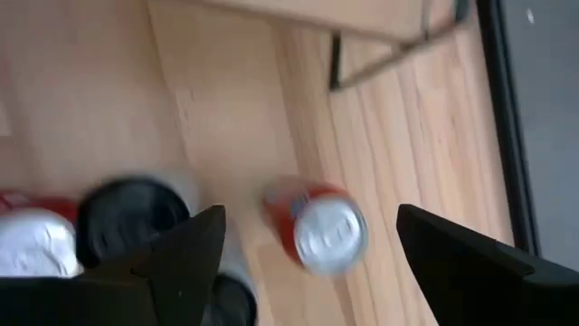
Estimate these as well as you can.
What distance is the orange aluminium can at (312, 209) from the robot's fingertips, in cm? Leave out the unit.
8.9

